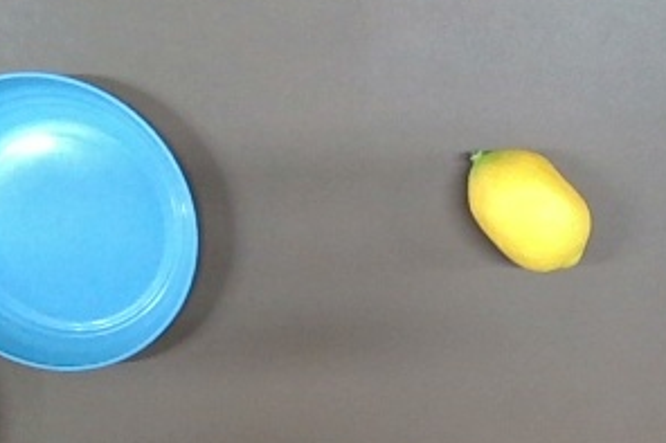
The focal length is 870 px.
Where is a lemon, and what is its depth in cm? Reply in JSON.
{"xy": [525, 208], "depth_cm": 53.3}
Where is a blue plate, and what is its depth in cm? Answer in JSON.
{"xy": [46, 203], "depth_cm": 59.1}
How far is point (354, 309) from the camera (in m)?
0.61
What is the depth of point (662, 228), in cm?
59.0
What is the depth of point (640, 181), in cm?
58.2
